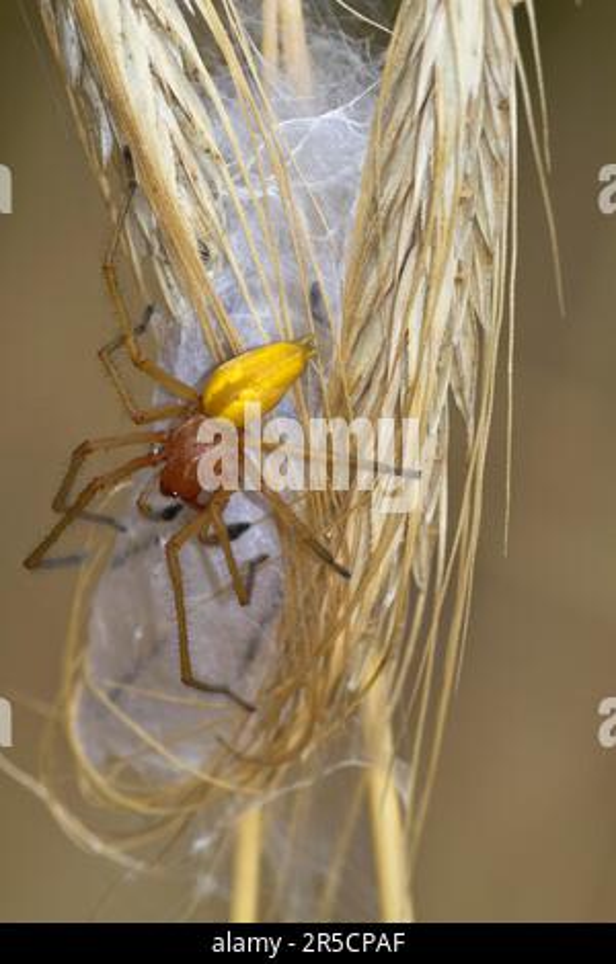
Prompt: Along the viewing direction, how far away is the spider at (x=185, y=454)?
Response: Roughly 7.2 cm

